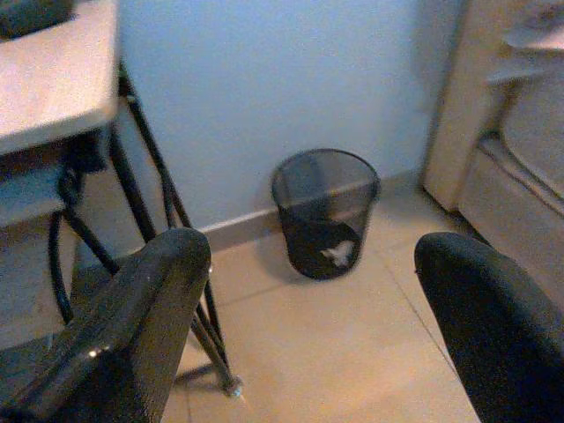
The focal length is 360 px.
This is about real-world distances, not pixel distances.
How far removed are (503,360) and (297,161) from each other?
2.897ft

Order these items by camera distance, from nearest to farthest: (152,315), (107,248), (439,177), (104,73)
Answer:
(152,315) → (104,73) → (107,248) → (439,177)

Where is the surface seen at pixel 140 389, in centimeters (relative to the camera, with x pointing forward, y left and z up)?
(6.4, 2.5, -3.2)

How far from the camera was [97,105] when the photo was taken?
0.290 m

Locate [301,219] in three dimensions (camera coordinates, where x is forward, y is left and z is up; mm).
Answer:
(820, -41, -20)

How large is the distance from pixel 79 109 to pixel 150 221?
223mm

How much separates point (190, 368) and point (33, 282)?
0.358 meters

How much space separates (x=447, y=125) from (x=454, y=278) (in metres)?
0.982

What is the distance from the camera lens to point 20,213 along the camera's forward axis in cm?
30.1

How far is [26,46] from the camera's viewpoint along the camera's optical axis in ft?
1.295

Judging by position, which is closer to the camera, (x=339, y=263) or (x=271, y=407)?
(x=271, y=407)

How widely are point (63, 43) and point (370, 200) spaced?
2.156ft

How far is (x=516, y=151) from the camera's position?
800mm

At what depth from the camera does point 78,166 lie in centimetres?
31.9

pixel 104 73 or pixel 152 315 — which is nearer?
pixel 152 315

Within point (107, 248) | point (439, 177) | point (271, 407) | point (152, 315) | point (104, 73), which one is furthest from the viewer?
point (439, 177)

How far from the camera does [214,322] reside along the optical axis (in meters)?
0.863

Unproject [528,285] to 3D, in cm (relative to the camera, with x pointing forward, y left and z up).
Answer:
(6.7, -4.6, -1.4)

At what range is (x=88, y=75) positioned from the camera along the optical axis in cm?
33.3

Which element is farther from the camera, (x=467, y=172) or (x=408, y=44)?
(x=467, y=172)

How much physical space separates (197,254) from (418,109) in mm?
980

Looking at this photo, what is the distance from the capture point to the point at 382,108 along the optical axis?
91.3cm

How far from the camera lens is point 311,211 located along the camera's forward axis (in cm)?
104.8
